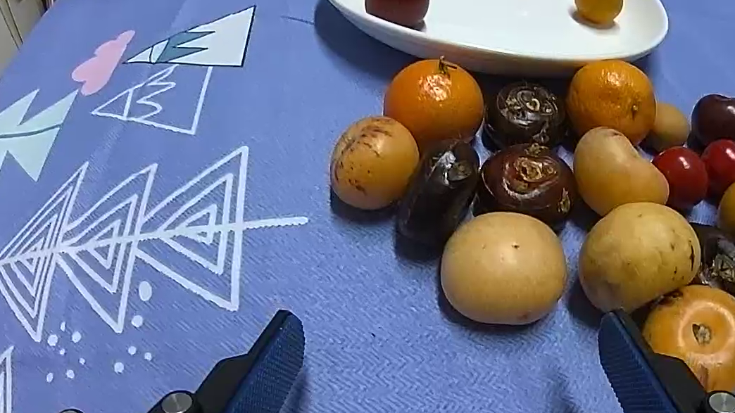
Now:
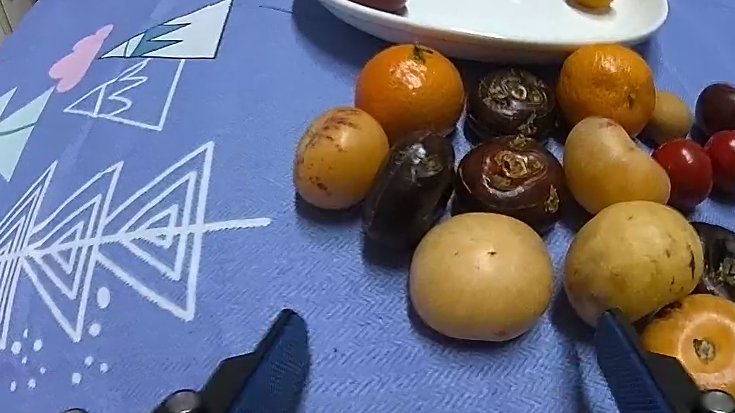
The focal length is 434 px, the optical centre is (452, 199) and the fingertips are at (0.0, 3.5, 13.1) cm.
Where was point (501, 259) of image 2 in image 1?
[523, 252]
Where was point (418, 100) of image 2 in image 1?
[444, 111]
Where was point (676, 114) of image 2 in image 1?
[674, 124]
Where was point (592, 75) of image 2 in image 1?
[599, 89]
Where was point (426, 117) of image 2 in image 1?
[451, 127]
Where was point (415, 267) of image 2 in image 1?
[445, 261]
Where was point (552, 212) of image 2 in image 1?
[564, 212]
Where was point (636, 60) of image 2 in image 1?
[638, 75]
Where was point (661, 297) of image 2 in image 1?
[665, 285]
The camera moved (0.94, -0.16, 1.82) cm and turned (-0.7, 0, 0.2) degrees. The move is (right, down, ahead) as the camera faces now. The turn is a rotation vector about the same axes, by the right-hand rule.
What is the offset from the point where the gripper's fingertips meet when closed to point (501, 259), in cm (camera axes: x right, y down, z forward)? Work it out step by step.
Match in image 1: (523, 252)
Lens distortion: small
Corrected for the turn = (523, 252) rotated by (0.7, 0, -0.2) degrees = (523, 246)
Parallax in x = 523 - 501 = 22 px
Pixels from centre = 523 - 452 = 71 px
Depth = (focal length × move right - pixels from centre × move ahead) / parallax = (434 × 0.94 - 71 × 1.82) / 22 = (407.96 - 129.22) / 22 = 278.74 / 22 = 12.7 cm
Right of the camera = (x - centre x) × depth / focal length = (501 - 452) × 12.7 / 434 = 1.4 cm
Down from the camera = (y - centre y) × depth / focal length = (259 - 199) × 12.7 / 434 = 1.8 cm
Offset = (right, down, depth) - fingertips = (1.4, 1.8, 12.7) - (0.0, 3.5, 13.1) = (1.4, -1.7, -0.4) cm
Is that point where the fingertips would close? maybe
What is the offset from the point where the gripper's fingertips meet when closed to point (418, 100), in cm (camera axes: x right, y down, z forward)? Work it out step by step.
Match in image 1: (444, 111)
Lens distortion: small
Corrected for the turn = (444, 111) rotated by (0.7, 0, -0.2) degrees = (444, 105)
Parallax in x = 444 - 418 = 26 px
Pixels from centre = 444 - 452 = -8 px
Depth = (focal length × move right - pixels from centre × move ahead) / parallax = (434 × 0.94 - (-8) × 1.82) / 26 = (407.96 - (-14.56)) / 26 = 422.52 / 26 = 16.3 cm
Right of the camera = (x - centre x) × depth / focal length = (418 - 452) × 16.3 / 434 = -1.3 cm
Down from the camera = (y - centre y) × depth / focal length = (100 - 199) × 16.3 / 434 = -3.7 cm
Offset = (right, down, depth) - fingertips = (-1.3, -3.7, 16.3) - (0.0, 3.5, 13.1) = (-1.3, -7.2, 3.2) cm
Is that point where the fingertips would close? no
